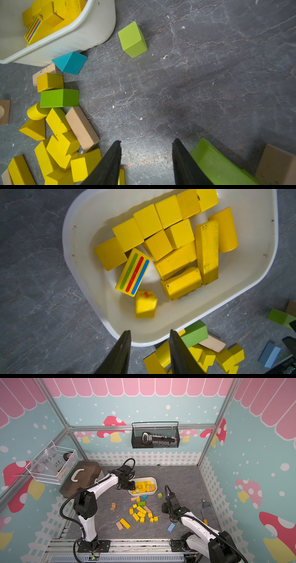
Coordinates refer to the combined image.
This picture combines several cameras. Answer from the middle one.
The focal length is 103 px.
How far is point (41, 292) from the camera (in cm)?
14.7
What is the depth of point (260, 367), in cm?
29.8
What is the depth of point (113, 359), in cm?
6.3
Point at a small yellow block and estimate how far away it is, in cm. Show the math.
Location: (145, 305)
Edges: (135, 303), (156, 305)
Size in the image = √((156 − 135)² + (305 − 303)²) = 21 px
Physical size ≈ 3.1 cm
Depth = focal length × physical size / size in the image = 103 × 3.1 / 21 = 15.2 cm
